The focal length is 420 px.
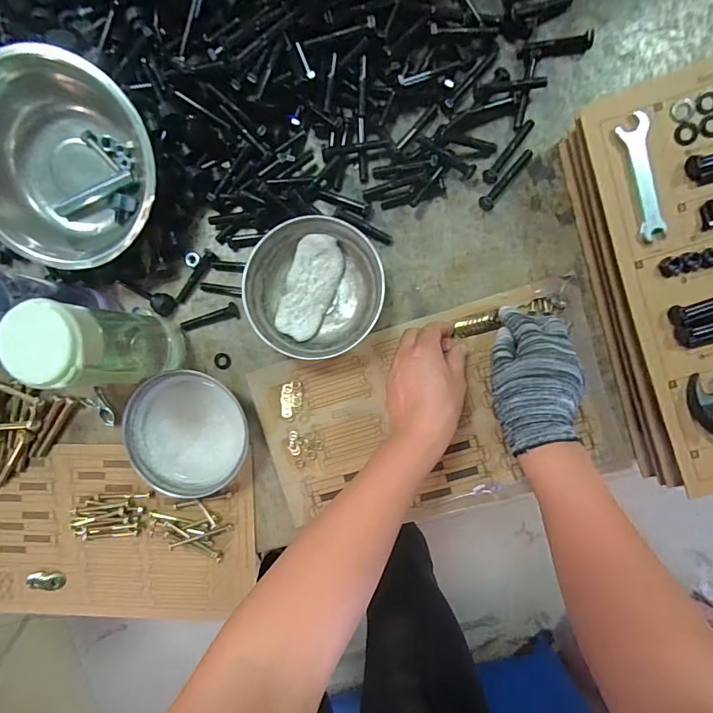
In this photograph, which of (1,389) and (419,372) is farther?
(1,389)

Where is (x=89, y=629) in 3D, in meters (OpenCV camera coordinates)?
(-0.938, 0.959, 1.344)

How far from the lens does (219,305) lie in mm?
511

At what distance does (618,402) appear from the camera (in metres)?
0.49

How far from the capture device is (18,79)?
41.9cm

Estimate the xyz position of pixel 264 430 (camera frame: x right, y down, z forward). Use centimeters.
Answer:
(-11.5, 9.3, 50.8)

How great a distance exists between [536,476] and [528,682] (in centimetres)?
114.7

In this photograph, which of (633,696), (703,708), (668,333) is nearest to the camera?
(703,708)

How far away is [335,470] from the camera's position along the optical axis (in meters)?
0.51

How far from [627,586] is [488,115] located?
47.4 cm

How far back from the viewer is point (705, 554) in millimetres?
1275

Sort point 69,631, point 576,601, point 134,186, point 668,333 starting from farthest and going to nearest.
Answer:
point 69,631, point 134,186, point 668,333, point 576,601

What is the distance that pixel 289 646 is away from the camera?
0.869 feet

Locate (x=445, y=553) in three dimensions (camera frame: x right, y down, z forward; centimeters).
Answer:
(27.7, 63.1, 132.3)

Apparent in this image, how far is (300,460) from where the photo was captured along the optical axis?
0.51m

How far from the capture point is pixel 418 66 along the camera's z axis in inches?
19.54

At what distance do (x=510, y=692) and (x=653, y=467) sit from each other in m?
1.06

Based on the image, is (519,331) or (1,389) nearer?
(519,331)

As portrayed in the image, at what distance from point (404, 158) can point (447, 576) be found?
1252mm

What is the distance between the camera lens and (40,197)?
0.48m

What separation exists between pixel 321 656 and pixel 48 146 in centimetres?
58.2

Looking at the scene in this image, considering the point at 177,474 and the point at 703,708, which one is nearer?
the point at 703,708

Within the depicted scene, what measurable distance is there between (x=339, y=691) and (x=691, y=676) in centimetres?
55.6
